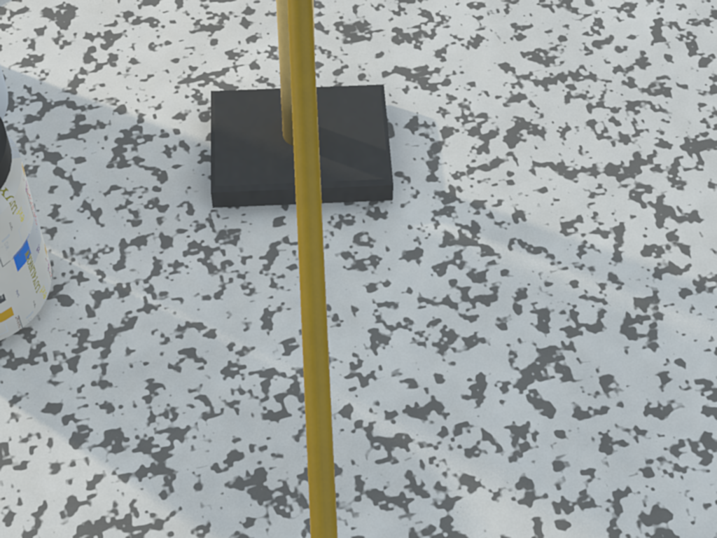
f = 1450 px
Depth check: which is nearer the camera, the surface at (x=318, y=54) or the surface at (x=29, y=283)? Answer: surface at (x=29, y=283)
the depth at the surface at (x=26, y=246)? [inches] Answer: 23.1
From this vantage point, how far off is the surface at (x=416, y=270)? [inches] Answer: 25.2
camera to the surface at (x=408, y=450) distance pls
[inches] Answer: 23.1
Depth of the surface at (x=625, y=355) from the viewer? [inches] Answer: 24.2
